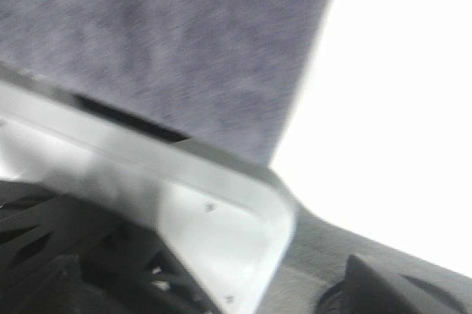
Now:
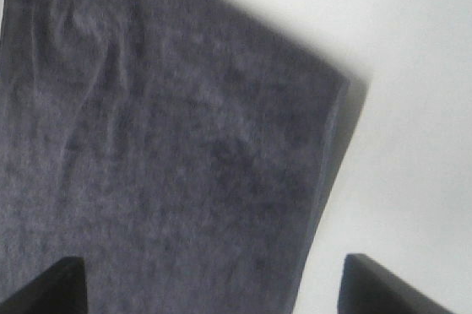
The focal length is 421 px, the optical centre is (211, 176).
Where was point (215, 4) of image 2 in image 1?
out of view
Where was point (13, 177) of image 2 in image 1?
out of view
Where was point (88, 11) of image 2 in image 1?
out of view
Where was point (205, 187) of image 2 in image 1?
out of view
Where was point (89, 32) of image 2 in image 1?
out of view
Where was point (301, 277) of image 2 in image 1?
out of view
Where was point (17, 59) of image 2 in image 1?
out of view
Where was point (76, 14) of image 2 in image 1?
out of view
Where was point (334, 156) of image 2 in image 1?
out of view
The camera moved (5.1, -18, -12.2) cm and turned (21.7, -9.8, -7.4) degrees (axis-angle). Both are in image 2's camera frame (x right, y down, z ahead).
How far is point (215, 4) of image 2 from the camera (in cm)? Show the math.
Same point in image 1: out of view, so can't triangulate
Depth ~ 29.0 cm
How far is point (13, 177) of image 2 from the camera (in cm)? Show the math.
Same point in image 1: out of view, so can't triangulate
Depth ~ 41.7 cm
